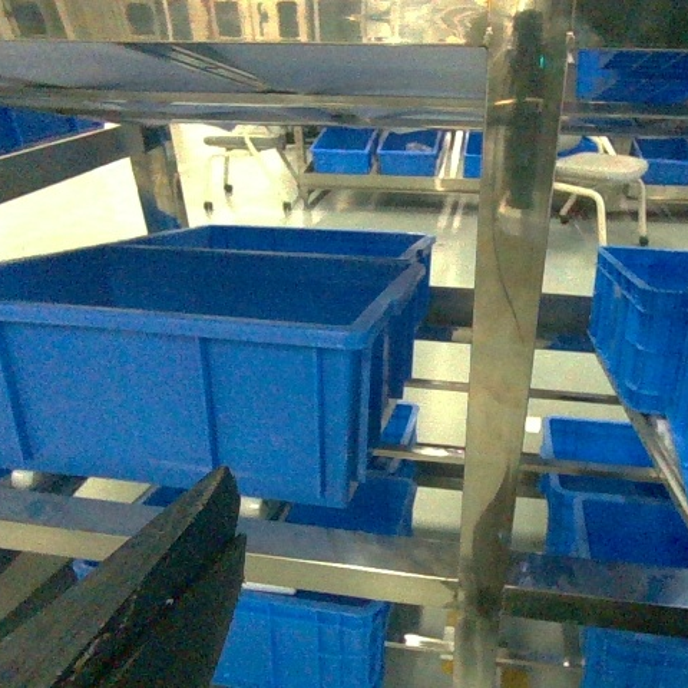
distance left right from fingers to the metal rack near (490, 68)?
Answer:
Right 0.9 inches
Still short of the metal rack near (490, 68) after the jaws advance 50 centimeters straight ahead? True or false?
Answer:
False
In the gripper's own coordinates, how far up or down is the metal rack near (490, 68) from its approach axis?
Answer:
Up 1.9 inches
